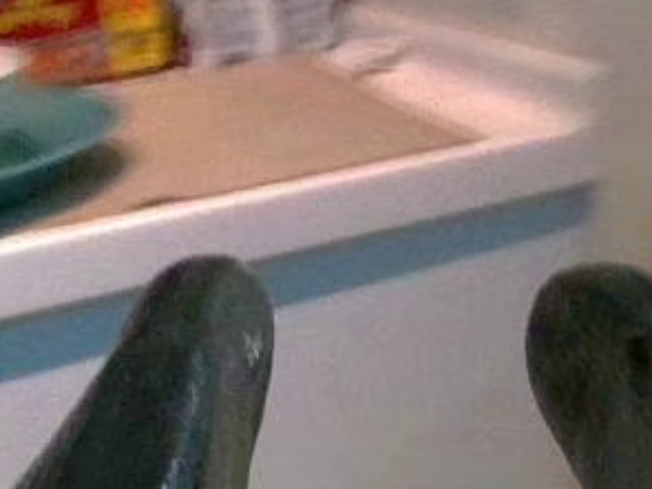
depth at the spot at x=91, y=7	0.740 m
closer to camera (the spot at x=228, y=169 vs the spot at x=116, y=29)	the spot at x=228, y=169
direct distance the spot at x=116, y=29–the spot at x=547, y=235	0.408 m
